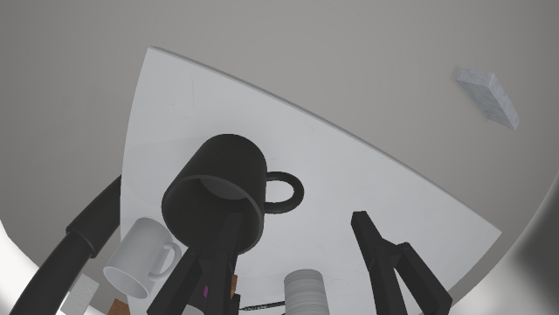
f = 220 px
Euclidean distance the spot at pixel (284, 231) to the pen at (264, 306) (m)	0.214
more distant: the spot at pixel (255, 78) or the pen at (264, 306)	spot at pixel (255, 78)
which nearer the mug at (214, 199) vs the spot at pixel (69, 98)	mug at (214, 199)
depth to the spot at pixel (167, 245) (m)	0.272
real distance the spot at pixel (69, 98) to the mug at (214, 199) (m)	1.702
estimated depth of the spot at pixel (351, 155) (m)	0.251
